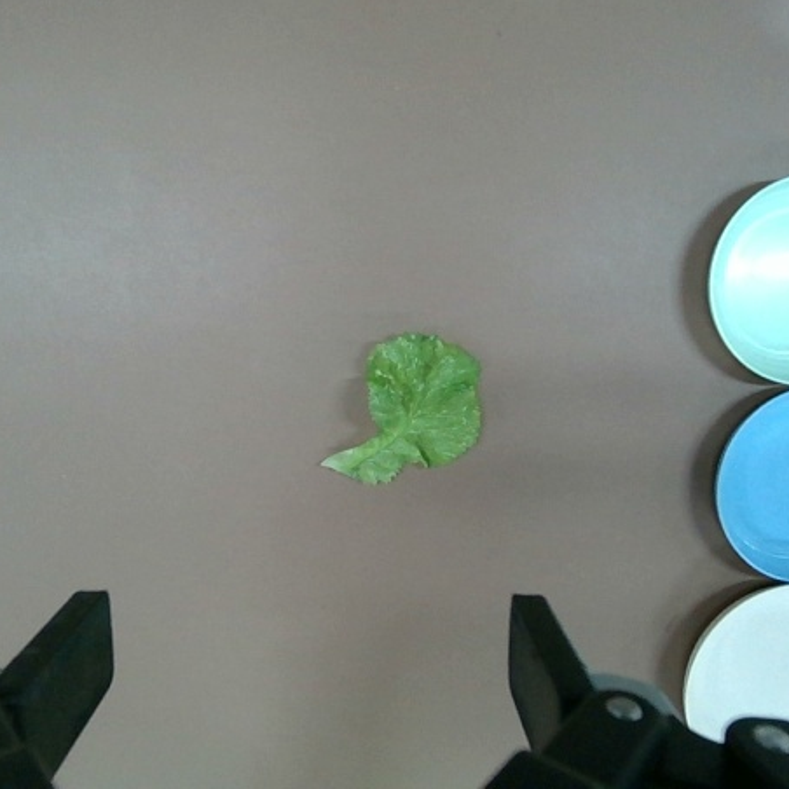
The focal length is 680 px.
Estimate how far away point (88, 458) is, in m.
0.633
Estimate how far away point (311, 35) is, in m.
0.607
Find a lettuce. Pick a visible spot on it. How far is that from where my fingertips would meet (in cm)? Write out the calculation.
Where the fingertips would meet: pixel (310, 633), depth ≈ 16.4 cm
Lettuce: pixel (423, 379), depth ≈ 63.1 cm
Forward = object depth − fingertip depth = 63.1 − 16.4 = 46.7 cm
Right of the fingertips ≈ 7.6 cm
Down from the fingertips ≈ -6.0 cm
Straight-line distance = √(forward² + right² + down²) = √(46.7² + 7.6² + (-6.0)²) = 47.7 cm
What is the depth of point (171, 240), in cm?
61.8
